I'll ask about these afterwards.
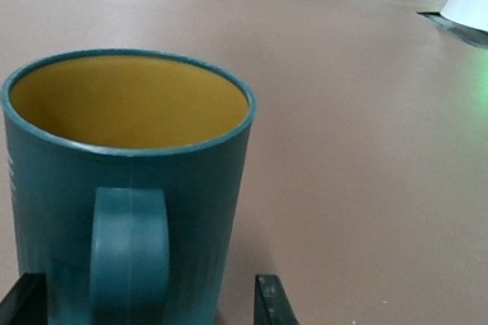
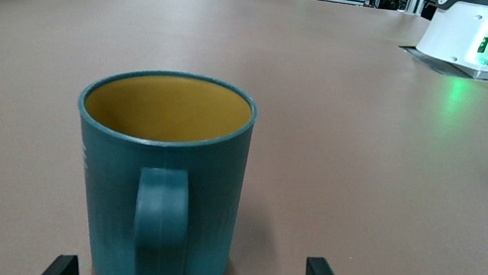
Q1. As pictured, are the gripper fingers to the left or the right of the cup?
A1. Right

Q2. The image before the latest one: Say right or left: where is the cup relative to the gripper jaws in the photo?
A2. Left

